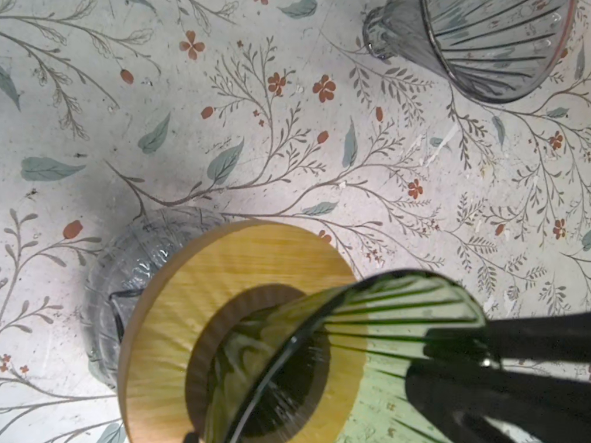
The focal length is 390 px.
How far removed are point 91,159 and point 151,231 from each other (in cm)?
5.1

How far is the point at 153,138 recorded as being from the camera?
0.216m

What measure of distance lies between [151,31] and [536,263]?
0.380m

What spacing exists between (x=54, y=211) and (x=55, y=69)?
0.228ft

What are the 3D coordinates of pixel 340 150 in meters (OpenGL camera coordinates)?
(0.028, 0.045, -0.286)

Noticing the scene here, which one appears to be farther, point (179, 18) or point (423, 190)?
point (423, 190)

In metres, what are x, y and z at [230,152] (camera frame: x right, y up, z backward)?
(-0.042, 0.040, -0.242)

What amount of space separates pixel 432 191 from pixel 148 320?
0.269m

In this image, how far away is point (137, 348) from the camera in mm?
114

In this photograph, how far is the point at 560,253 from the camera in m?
0.430

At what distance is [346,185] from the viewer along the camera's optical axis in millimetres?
292

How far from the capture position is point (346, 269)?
15.9cm

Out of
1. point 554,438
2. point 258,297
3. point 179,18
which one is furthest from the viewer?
point 179,18

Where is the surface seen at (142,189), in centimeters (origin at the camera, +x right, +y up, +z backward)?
(-8.8, 1.7, -21.5)

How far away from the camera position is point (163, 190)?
22.2 cm

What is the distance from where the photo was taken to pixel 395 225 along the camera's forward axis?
32.0cm

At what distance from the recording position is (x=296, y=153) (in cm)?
26.8

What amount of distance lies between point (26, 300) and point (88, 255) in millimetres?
39

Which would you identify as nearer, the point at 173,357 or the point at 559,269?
the point at 173,357

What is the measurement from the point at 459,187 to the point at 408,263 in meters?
0.072

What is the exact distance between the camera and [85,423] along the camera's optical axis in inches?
8.26

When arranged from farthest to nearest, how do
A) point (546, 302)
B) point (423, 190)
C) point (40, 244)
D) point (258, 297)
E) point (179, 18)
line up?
1. point (546, 302)
2. point (423, 190)
3. point (179, 18)
4. point (40, 244)
5. point (258, 297)

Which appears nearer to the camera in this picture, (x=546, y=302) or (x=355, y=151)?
(x=355, y=151)
